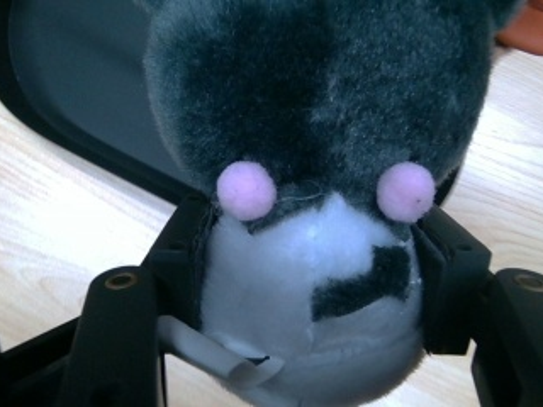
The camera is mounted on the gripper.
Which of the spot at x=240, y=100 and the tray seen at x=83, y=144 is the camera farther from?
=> The tray seen at x=83, y=144
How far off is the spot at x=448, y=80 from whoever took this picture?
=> About 6.2 cm
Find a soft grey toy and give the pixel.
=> x=313, y=170
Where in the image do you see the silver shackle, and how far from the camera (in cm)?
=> I can't tell, because I don't see any silver shackle.
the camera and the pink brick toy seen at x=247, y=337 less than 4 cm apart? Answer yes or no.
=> I can't spot any pink brick toy.
